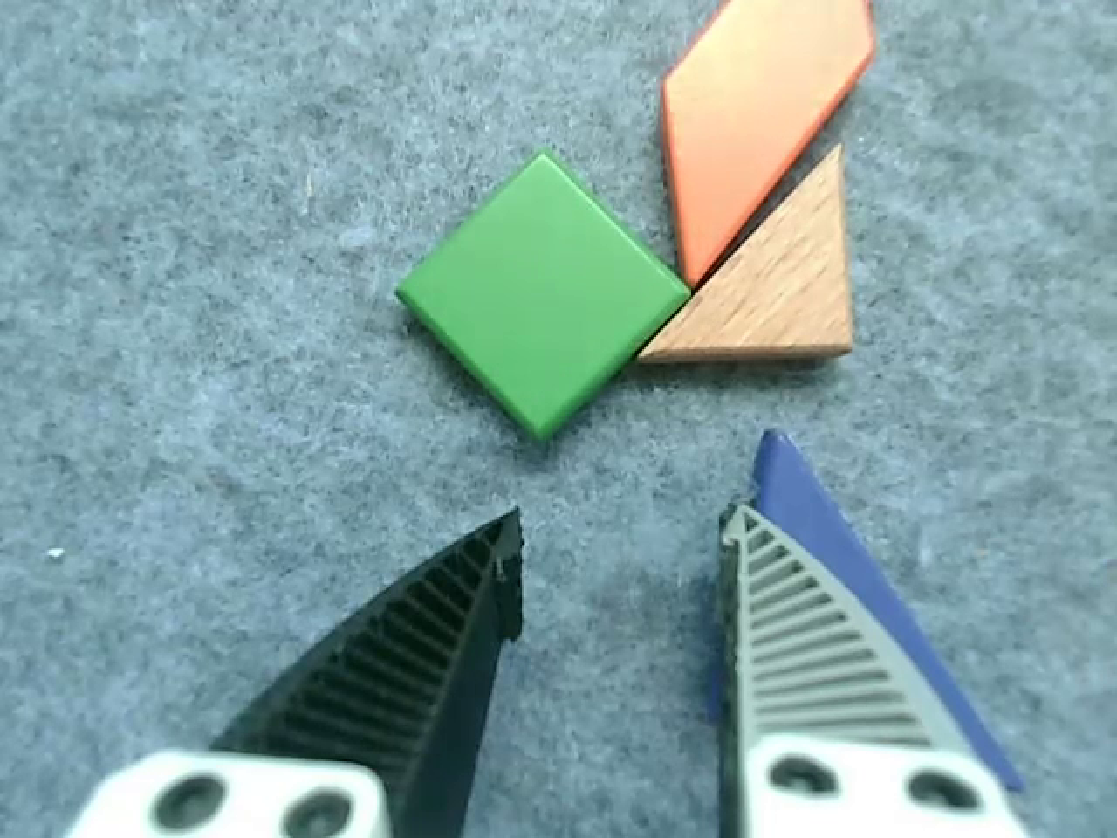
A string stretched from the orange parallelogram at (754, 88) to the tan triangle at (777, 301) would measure 35 millimetres.
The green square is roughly 34 millimetres across.
